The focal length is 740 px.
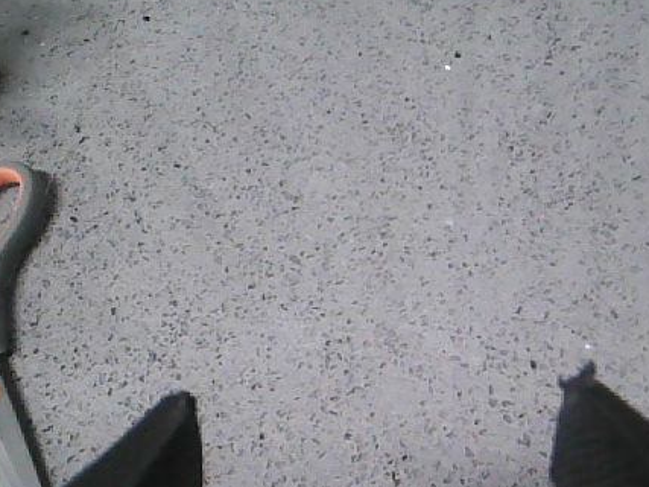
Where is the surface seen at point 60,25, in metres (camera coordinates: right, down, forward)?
(-0.143, -0.118, 0.418)

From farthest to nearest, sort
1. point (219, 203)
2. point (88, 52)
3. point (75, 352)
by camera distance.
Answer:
point (88, 52)
point (219, 203)
point (75, 352)

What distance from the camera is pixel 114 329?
11.84 inches

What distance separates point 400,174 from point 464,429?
4.38 inches

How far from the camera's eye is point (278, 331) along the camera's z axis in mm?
281

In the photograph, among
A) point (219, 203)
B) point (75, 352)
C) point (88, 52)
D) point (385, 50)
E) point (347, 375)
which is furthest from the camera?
point (88, 52)

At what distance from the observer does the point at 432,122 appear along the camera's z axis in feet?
1.04

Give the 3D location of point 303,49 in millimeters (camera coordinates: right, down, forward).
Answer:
(-10, -94, 363)

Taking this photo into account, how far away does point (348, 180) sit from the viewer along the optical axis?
31.3cm

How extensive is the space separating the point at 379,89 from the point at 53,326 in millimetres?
170

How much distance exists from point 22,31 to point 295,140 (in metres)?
0.19

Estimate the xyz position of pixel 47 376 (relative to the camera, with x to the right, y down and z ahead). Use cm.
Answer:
(-10.6, 5.1, 29.7)

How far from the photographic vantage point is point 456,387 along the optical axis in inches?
9.94

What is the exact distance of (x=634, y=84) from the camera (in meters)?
0.30

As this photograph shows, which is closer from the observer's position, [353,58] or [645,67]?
[645,67]

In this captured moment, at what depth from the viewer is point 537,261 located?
0.888ft

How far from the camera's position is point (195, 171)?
13.24 inches

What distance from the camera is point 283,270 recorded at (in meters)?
0.30

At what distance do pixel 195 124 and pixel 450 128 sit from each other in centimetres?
12.0

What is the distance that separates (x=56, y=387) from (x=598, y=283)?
0.20 meters

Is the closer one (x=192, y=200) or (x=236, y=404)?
(x=236, y=404)

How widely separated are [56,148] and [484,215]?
0.21 m

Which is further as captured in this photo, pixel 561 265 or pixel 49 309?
pixel 49 309
